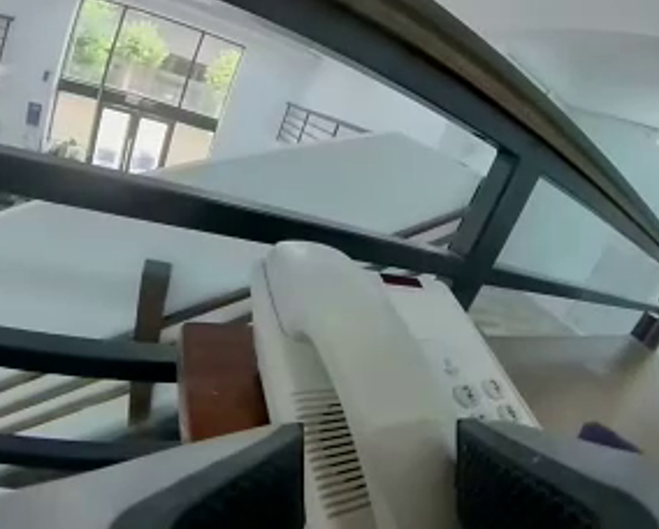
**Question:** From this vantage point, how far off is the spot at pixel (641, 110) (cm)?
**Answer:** I'd say 328.2 cm.

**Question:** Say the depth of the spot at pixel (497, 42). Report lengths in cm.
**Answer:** 319.2 cm.

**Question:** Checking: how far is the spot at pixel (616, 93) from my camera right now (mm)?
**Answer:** Its depth is about 3428 mm.

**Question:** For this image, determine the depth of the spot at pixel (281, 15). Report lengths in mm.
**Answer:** The depth is 219 mm.

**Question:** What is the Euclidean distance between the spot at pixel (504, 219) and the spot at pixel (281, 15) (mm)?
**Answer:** Around 376 mm, point to point.

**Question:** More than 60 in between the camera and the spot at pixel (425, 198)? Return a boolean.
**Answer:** true

